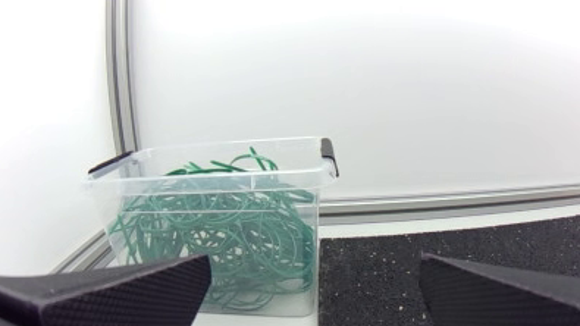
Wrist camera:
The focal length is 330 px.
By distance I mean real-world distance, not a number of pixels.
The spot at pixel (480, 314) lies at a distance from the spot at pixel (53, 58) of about 58.1 centimetres.
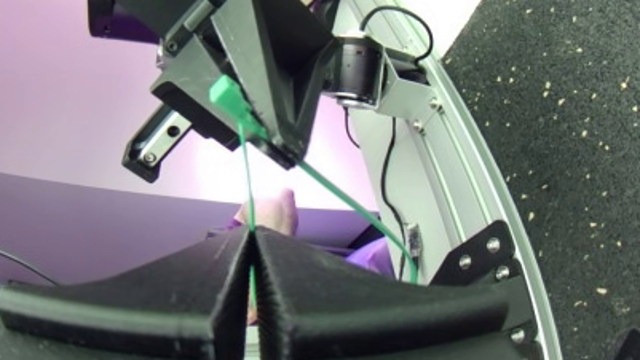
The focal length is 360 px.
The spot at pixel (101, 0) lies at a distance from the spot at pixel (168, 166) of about 126.3 centimetres.
